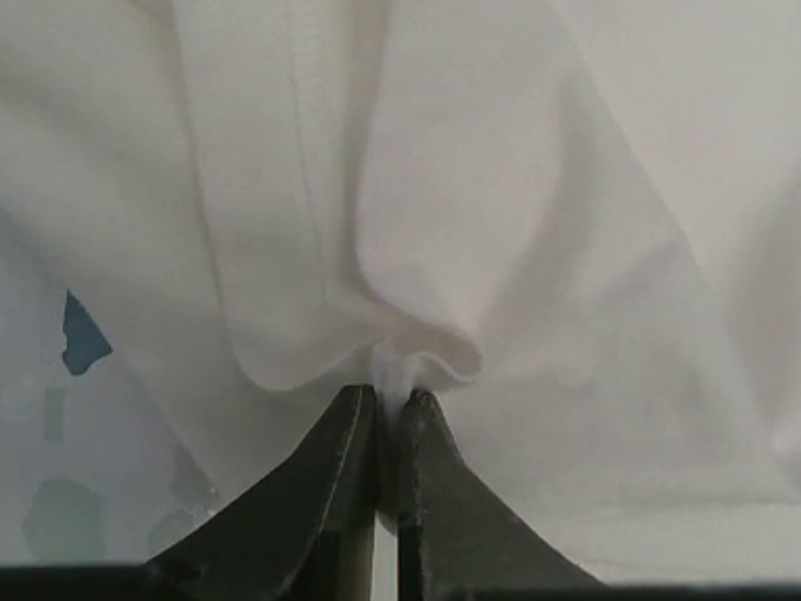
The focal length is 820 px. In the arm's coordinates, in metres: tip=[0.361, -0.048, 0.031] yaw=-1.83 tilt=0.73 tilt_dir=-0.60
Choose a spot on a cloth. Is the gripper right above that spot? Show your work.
Cloth: pixel (626, 107)
Going straight down, the gripper lands at: (369, 383)
Offset right in the image ≈ 0.060 m
Offset up in the image ≈ 0.055 m
Image right, in the arm's axes = (cos(yaw), sin(yaw)) = (cos(-1.83), sin(-1.83)) = (-0.256, -0.967)
Image up, in the arm's axes = (-sin(yaw), cos(yaw)) = (0.967, -0.256)
Move = offset right · image right + offset up · image up = 0.060 · (-0.256, -0.967) + 0.055 · (0.967, -0.256) = (0.038, -0.072) m
Target = tip + move = (0.361, -0.048) + (0.038, -0.072) = (0.399, -0.120) m
Distance to move = √(0.038² + (-0.072)²) = 0.081 m
Lined up (within 0.02 m)? 0.081 ≥ 0.02, so no
